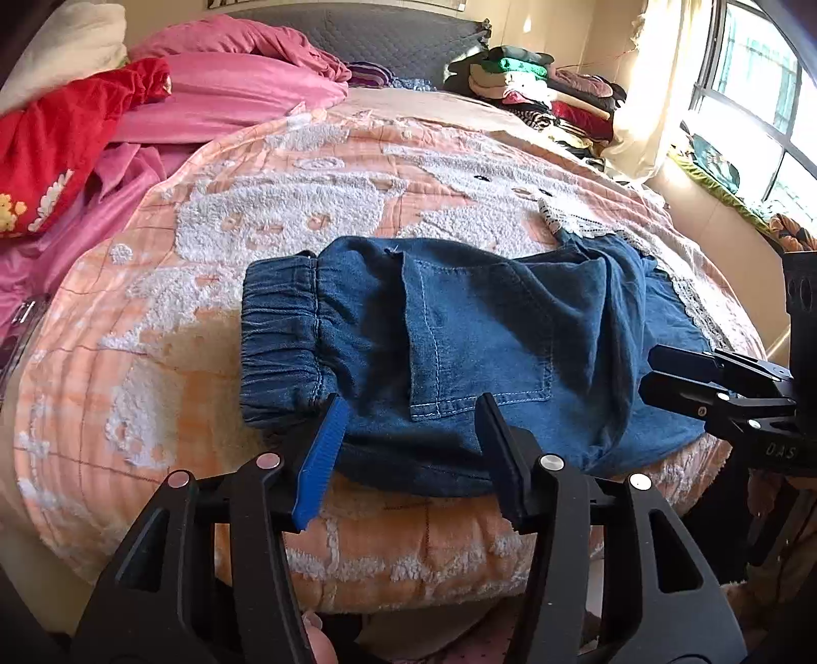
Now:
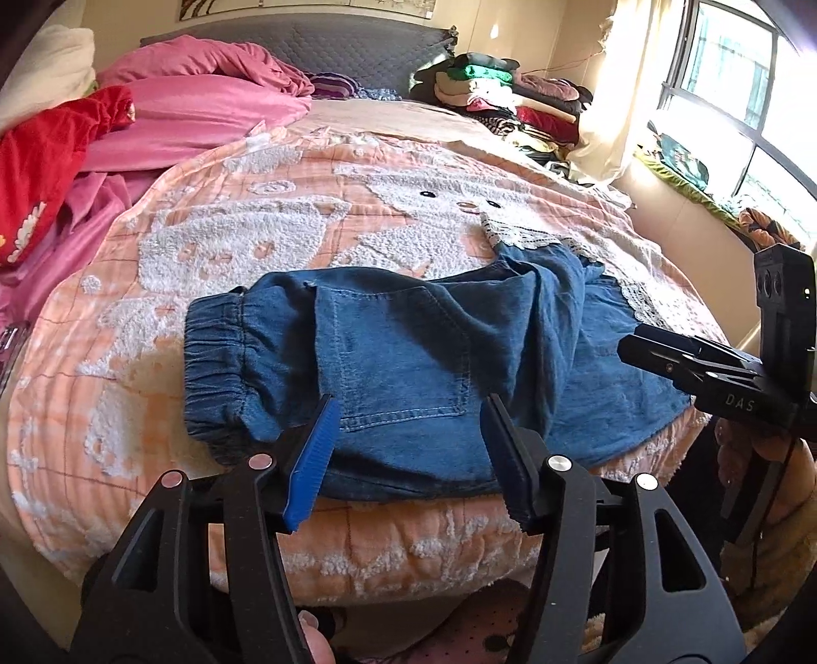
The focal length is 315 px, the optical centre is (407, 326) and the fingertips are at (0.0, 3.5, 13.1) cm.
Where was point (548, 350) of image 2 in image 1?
[623, 338]
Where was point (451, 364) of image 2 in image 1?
[534, 347]
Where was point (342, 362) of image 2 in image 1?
[435, 338]
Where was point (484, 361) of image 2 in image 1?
[567, 345]
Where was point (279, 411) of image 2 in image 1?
[358, 395]
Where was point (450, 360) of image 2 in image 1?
[533, 343]
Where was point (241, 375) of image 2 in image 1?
[315, 351]
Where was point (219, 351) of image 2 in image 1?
[288, 321]
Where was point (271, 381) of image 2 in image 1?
[351, 359]
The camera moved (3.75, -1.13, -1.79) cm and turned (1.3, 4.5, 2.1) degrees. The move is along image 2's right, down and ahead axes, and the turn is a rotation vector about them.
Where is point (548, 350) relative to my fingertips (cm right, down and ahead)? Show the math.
In image 1: (623, 338)
Lens distortion: too large to triangulate
Estimated depth: about 22.9 cm
Right of the camera: about 11.1 cm
Down from the camera: about 2.0 cm
From the fingertips = (right, down, depth) - fingertips = (11.1, 2.0, 22.9) - (0.0, 3.5, 13.1) = (11.1, -1.5, 9.8) cm
Between the fingers? no
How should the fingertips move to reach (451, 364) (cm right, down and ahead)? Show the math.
In image 1: (534, 347)
Lens distortion: too large to triangulate
Estimated depth: about 21.9 cm
Right of the camera = (x - centre x) * depth / focal length = (451 - 407) * 21.9 / 315 = 3.1 cm
Down from the camera = (y - centre y) * depth / focal length = (364 - 326) * 21.9 / 315 = 2.6 cm
From the fingertips = (right, down, depth) - fingertips = (3.1, 2.6, 21.9) - (0.0, 3.5, 13.1) = (3.1, -0.9, 8.8) cm
Between the fingers? no
